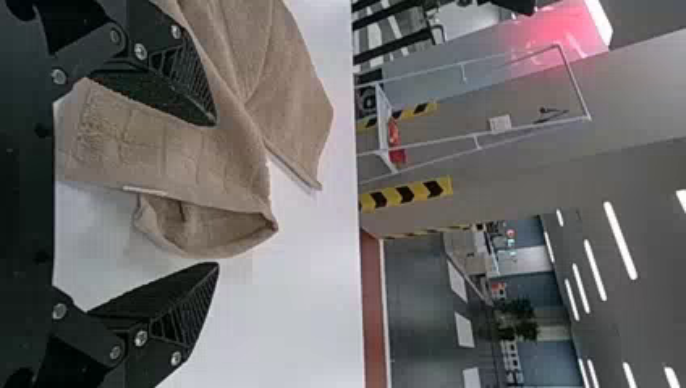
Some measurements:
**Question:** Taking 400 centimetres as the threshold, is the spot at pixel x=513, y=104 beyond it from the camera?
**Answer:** Nope.

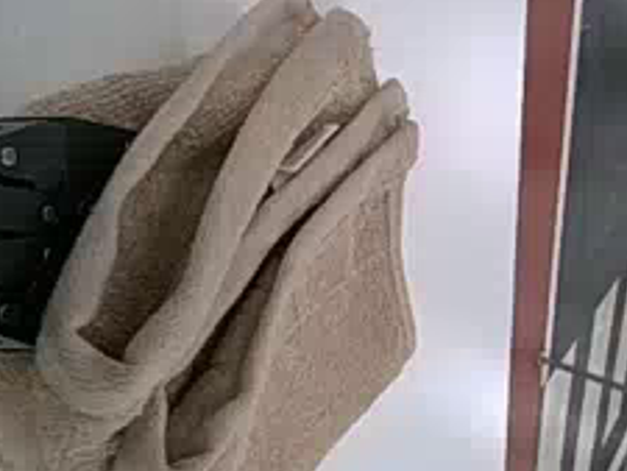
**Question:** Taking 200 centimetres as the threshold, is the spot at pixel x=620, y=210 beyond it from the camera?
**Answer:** Yep.

